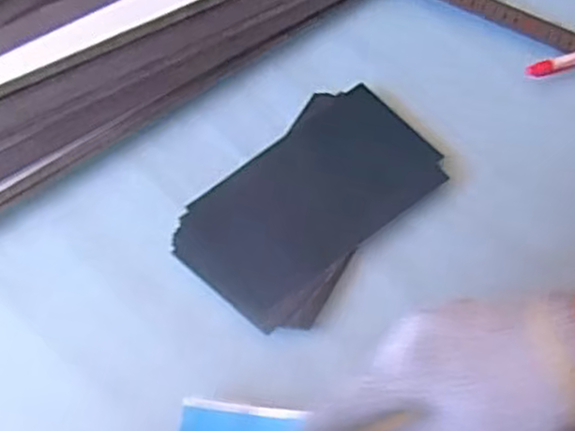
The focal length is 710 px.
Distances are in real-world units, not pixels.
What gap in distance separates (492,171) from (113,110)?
30.0cm

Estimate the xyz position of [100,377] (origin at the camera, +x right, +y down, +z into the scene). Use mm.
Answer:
(-126, 109, 484)

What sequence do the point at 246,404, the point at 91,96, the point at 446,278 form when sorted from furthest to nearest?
the point at 91,96 → the point at 446,278 → the point at 246,404

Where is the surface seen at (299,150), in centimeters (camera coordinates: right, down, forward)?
(1.0, -5.0, 54.7)

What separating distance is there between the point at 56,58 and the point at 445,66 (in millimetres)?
312

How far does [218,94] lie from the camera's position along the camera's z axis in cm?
57.8

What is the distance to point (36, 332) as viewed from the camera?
49.9cm

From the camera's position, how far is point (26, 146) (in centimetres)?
54.8

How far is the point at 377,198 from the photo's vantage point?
1.735ft

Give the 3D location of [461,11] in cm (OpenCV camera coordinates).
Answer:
(14.9, -17.4, 61.0)

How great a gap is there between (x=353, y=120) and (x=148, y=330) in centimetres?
22.5

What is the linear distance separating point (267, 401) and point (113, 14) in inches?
13.34

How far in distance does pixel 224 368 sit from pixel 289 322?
5.3 centimetres

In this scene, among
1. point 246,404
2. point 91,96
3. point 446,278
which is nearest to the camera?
point 246,404

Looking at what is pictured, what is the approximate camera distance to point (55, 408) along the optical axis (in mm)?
478

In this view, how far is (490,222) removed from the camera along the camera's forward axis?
53.0 cm

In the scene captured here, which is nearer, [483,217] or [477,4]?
[483,217]

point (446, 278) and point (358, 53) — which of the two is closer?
point (446, 278)

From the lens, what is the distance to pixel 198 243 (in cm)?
51.1

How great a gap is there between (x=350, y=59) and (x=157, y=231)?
8.44 inches

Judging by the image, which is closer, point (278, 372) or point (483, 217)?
point (278, 372)

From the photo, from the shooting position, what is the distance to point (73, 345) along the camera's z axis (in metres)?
0.496

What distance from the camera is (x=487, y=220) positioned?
0.530 meters
